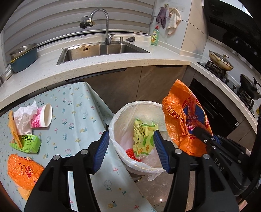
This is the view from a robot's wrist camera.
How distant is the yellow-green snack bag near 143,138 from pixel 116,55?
42.2 centimetres
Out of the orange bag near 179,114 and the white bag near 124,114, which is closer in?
the orange bag
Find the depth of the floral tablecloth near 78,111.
27.8 centimetres
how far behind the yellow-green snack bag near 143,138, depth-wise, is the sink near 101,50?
39.6 centimetres
